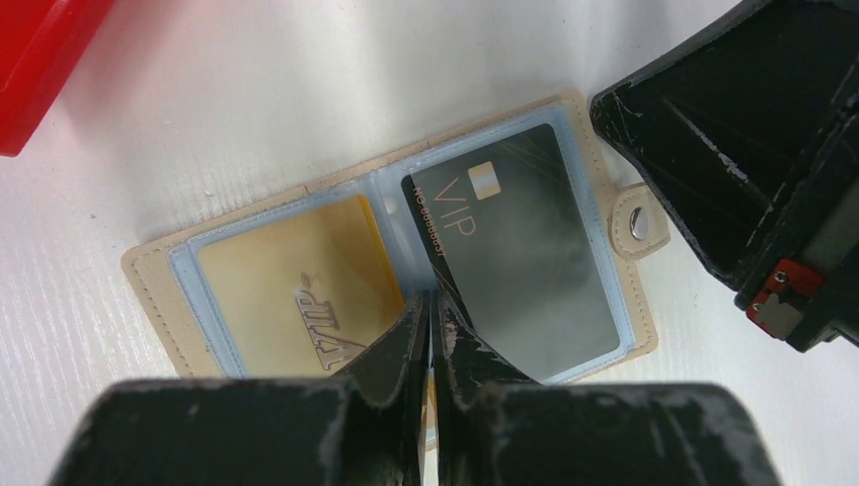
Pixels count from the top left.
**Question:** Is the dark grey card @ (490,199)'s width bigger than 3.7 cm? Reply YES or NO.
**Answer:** YES

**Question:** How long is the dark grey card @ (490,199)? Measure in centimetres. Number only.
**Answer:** 8.6

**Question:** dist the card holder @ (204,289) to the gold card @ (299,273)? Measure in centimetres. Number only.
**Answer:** 3.0

